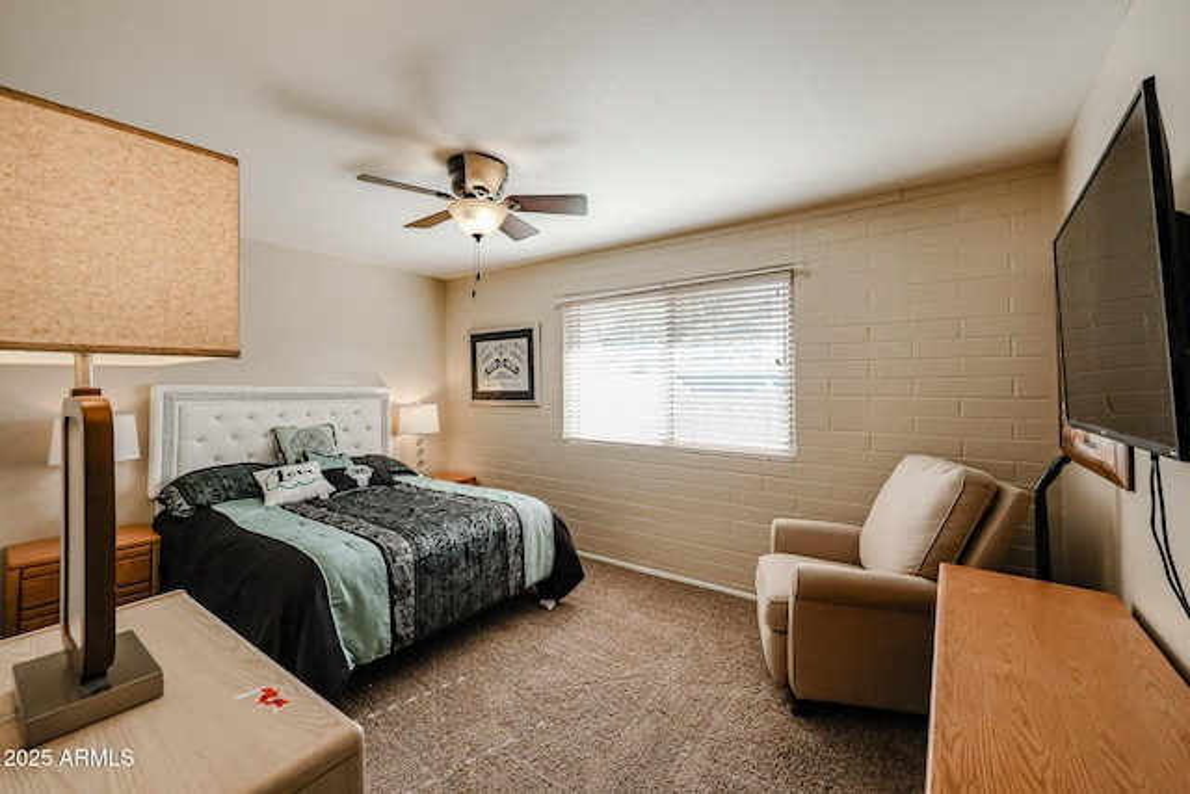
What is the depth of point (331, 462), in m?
3.623
